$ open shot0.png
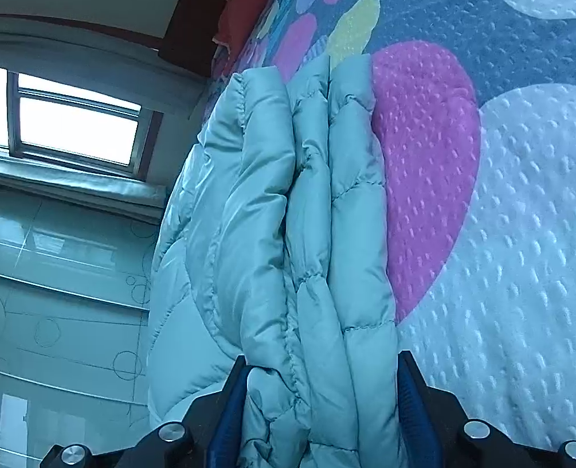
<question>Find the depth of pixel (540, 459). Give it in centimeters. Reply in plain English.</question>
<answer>By my estimate, pixel (540, 459) is 5 centimetres from the camera.</answer>
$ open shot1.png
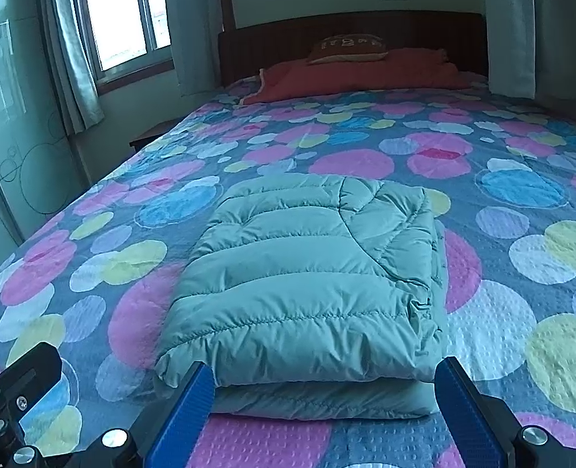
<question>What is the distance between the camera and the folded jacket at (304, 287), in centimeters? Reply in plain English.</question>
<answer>By my estimate, the folded jacket at (304, 287) is 23 centimetres from the camera.</answer>
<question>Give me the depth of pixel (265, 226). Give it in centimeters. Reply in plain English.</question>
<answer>The distance between the lens and pixel (265, 226) is 32 centimetres.</answer>
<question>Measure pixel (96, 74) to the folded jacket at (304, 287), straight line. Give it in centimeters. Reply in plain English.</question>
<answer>Taking depth into account, pixel (96, 74) and the folded jacket at (304, 287) are 268 centimetres apart.</answer>
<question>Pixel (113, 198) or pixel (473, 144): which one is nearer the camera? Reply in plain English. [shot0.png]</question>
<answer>Of pixel (113, 198) and pixel (473, 144), the shallower in depth is pixel (473, 144).</answer>
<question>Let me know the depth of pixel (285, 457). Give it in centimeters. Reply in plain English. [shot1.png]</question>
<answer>From the lens, pixel (285, 457) is about 21 centimetres away.</answer>
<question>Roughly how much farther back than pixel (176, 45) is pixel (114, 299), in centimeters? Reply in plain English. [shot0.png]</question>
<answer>The range offset of pixel (114, 299) beyond pixel (176, 45) is 55 centimetres.</answer>
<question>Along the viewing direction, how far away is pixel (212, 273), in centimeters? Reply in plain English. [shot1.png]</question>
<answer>Pixel (212, 273) has a depth from the camera of 28 centimetres.</answer>
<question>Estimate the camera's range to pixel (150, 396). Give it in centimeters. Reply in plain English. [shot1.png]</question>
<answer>By my estimate, pixel (150, 396) is 28 centimetres from the camera.</answer>
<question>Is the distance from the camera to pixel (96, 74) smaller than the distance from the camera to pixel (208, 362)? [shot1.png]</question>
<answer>Nope.</answer>
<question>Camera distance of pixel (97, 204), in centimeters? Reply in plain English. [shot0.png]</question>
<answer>The camera sees pixel (97, 204) at a depth of 233 centimetres.</answer>
